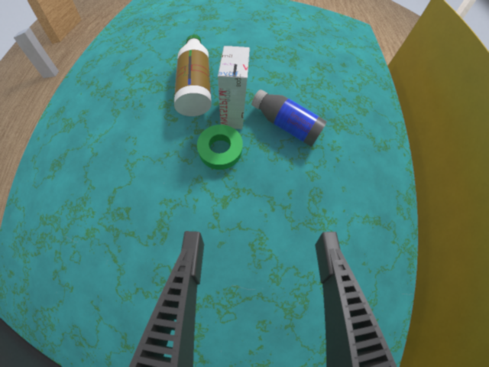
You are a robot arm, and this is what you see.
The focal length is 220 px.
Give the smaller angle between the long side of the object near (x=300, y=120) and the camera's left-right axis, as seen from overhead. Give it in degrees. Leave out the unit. 34
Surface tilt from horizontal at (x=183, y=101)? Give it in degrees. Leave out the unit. 90
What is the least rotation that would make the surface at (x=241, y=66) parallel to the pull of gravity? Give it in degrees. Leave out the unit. 90
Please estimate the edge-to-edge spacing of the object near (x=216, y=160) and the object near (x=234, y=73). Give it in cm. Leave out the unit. 0.6
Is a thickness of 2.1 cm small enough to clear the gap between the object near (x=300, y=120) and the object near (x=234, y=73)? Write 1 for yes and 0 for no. 0
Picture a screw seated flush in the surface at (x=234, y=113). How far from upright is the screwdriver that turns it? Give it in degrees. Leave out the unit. 90
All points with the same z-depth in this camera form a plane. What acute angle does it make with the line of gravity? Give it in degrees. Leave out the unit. 71
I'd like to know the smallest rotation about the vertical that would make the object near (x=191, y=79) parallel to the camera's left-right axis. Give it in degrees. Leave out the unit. 83
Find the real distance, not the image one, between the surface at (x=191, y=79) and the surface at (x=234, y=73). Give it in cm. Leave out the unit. 9.7
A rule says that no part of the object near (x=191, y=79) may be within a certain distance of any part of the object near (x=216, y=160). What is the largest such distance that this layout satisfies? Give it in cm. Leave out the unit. 3.6
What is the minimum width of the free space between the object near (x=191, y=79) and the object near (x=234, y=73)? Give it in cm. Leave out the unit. 1.7
